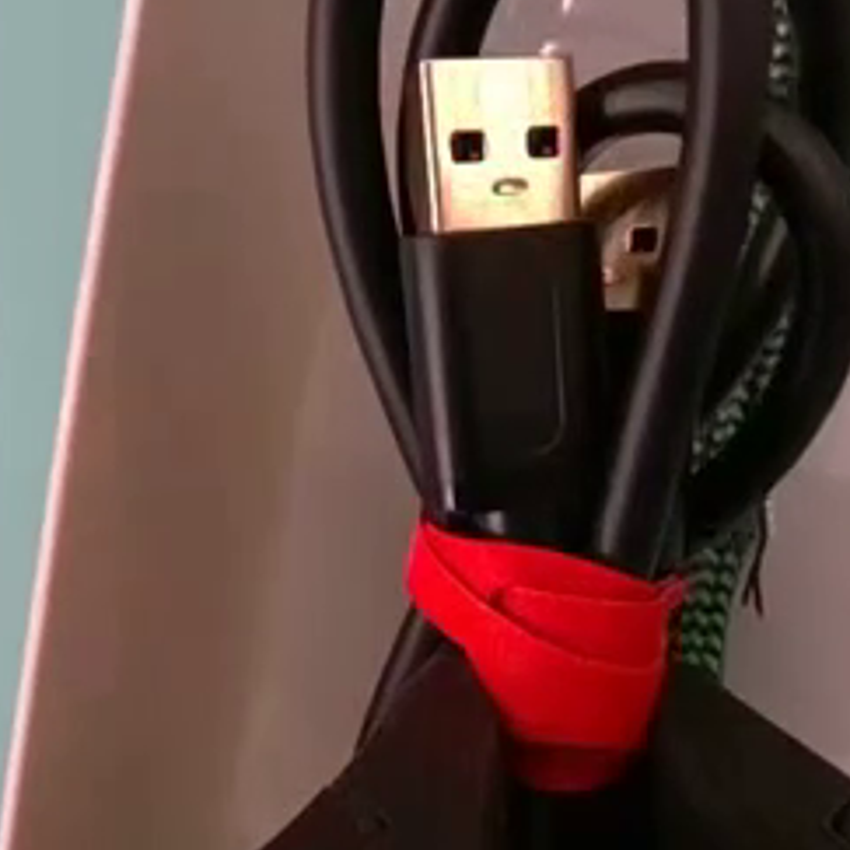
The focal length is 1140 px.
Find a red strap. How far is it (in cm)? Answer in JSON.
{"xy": [557, 624], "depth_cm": 8.0}
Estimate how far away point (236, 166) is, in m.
0.134
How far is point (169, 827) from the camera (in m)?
0.138
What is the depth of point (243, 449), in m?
0.143
